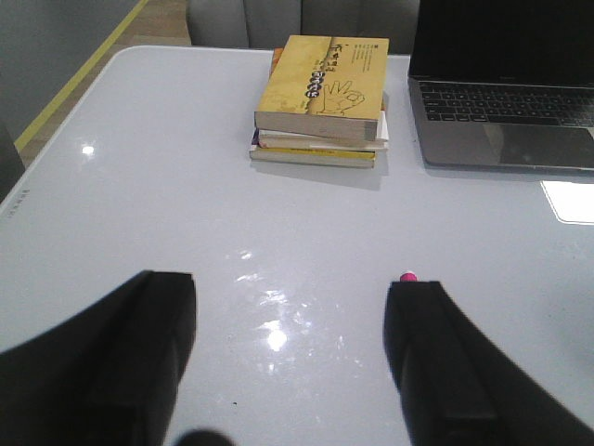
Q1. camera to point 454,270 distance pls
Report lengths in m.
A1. 0.444 m

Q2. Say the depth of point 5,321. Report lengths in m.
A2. 0.399 m

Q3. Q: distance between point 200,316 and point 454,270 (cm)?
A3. 24.3 cm

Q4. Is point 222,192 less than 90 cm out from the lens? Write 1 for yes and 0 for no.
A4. 1

